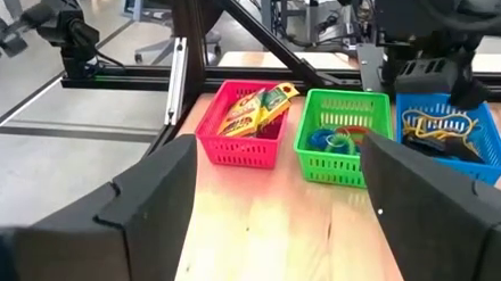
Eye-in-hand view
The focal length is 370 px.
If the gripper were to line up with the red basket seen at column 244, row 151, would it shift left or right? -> Easy: left.
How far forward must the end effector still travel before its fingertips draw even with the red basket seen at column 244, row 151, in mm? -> The red basket seen at column 244, row 151 is 324 mm ahead.
